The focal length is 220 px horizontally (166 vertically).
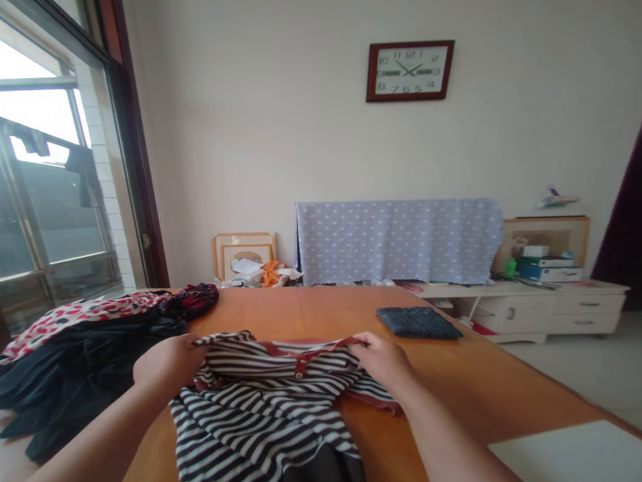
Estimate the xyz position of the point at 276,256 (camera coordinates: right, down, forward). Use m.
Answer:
(-0.348, 0.158, 1.671)

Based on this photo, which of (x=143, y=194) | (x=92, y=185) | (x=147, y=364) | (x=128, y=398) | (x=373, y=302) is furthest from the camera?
(x=92, y=185)

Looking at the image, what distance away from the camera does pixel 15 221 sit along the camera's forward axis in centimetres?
164.3

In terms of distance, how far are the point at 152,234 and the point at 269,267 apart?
0.85 meters

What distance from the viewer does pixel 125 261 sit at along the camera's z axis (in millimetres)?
1343

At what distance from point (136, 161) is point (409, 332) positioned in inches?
67.27

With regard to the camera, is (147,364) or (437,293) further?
(437,293)

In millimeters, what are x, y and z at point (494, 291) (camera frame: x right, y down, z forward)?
(1116, 455, 1748)

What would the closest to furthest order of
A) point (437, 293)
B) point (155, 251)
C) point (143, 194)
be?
1. point (143, 194)
2. point (155, 251)
3. point (437, 293)

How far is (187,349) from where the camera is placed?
0.31m

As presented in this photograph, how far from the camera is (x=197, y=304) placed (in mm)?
676

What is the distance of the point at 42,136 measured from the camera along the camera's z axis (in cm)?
134.3

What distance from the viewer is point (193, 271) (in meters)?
1.66

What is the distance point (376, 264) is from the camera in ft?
5.49

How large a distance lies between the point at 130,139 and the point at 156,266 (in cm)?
105.9

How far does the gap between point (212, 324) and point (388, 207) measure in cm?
136.8

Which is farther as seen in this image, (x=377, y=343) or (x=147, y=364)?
(x=377, y=343)

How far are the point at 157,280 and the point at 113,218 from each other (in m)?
0.64

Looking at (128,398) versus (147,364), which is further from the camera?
(147,364)

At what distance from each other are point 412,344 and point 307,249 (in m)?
0.99

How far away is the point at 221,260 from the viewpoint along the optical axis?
1.66 m

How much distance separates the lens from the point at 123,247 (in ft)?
4.29

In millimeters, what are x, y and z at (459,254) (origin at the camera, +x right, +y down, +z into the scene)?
(939, 128, 1809)
